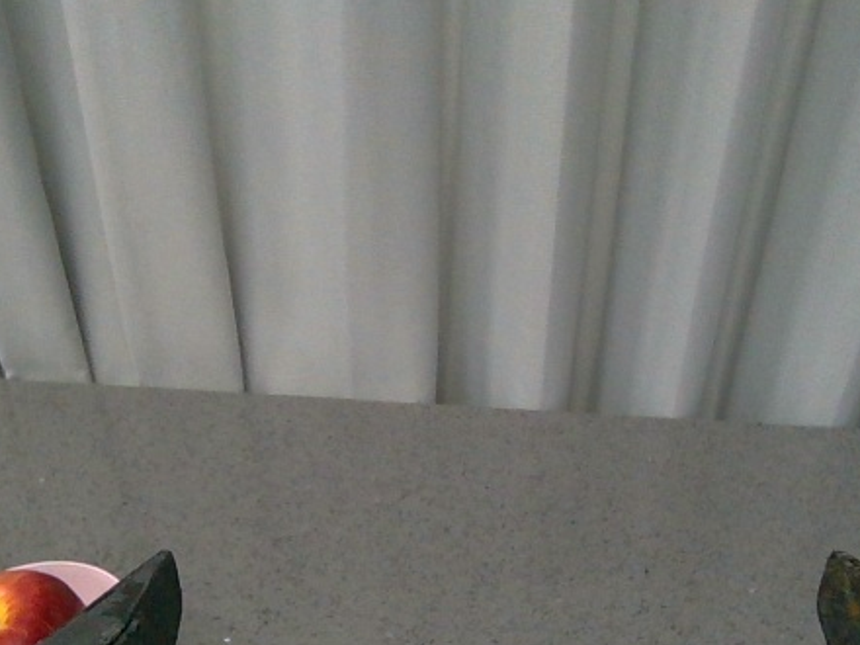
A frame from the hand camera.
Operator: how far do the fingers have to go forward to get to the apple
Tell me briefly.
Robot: It's 186 mm.
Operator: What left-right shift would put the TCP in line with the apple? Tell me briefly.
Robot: Just about 206 mm left.
